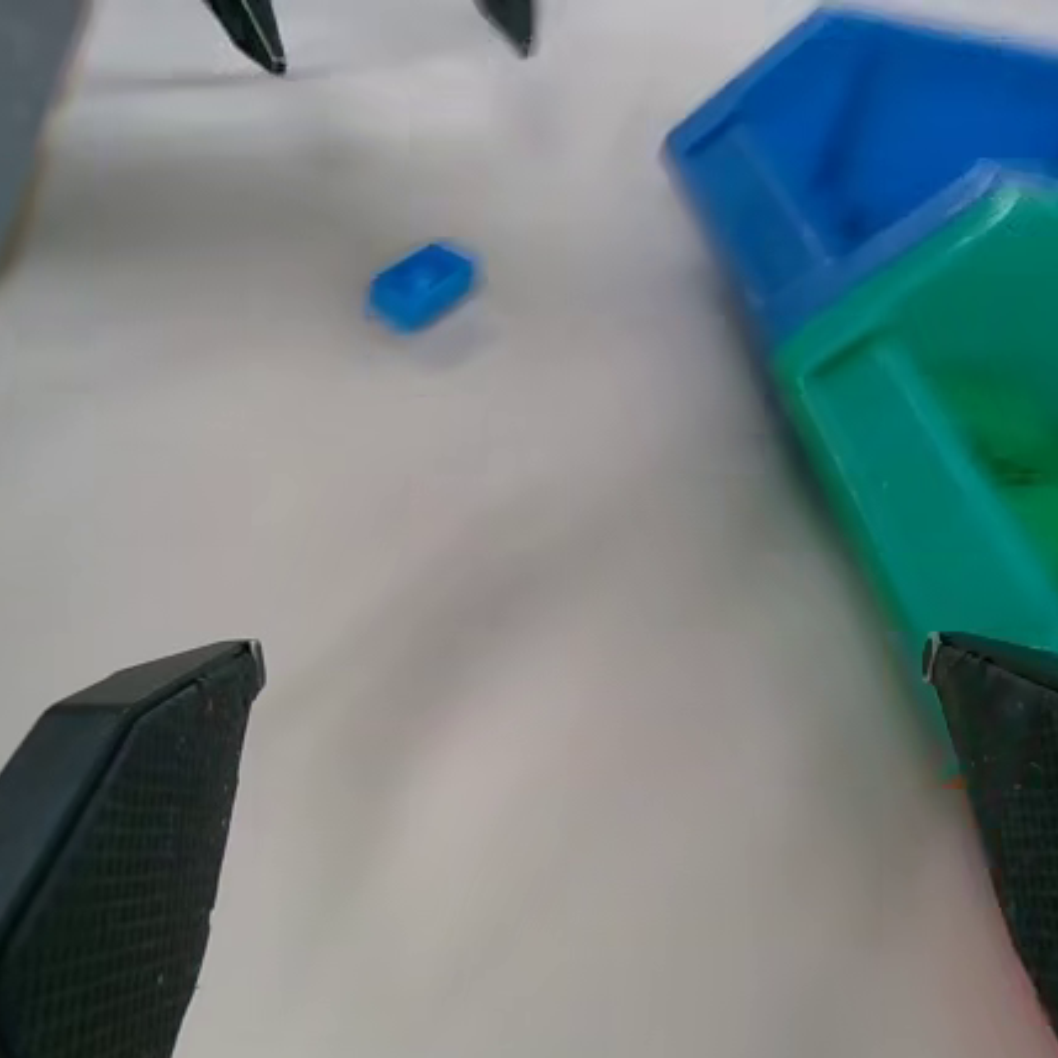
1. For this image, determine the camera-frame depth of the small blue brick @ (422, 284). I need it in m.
approximately 0.265m
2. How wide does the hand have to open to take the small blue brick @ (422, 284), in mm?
approximately 18mm
